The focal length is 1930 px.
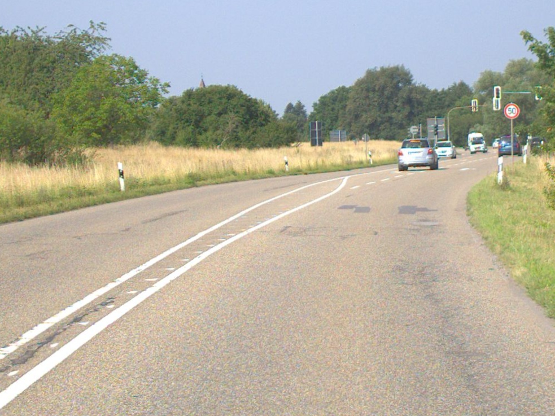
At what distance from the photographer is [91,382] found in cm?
1273

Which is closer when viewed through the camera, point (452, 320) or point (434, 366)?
point (434, 366)

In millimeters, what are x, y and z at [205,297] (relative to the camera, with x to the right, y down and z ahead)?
(-730, 903, 19722)

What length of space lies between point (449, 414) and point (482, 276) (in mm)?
12391

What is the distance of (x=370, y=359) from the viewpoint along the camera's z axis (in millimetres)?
14375

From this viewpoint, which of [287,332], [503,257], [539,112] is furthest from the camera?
[539,112]

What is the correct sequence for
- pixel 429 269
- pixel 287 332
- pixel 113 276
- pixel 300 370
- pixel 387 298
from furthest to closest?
pixel 429 269 > pixel 113 276 > pixel 387 298 > pixel 287 332 > pixel 300 370

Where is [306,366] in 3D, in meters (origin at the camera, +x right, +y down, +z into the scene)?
(0.20, 1.13, 13.86)

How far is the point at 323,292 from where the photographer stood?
68.6 ft

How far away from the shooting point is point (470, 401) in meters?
12.3

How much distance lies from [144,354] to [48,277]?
8.10 metres

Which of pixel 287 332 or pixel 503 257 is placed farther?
pixel 503 257

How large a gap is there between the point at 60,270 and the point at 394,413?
12.4 m

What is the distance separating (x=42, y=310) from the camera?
18148 mm

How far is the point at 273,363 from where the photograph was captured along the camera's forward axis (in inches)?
555

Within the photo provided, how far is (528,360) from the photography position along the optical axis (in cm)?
1470

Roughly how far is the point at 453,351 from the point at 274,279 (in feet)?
24.9

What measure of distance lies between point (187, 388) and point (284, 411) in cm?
125

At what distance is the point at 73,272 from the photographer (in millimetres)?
23477

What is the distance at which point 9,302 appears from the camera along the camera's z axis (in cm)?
1878

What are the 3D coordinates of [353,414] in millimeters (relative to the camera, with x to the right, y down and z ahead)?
(447, 1205, 11375)

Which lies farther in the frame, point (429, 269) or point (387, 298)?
point (429, 269)

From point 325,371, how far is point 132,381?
151 cm
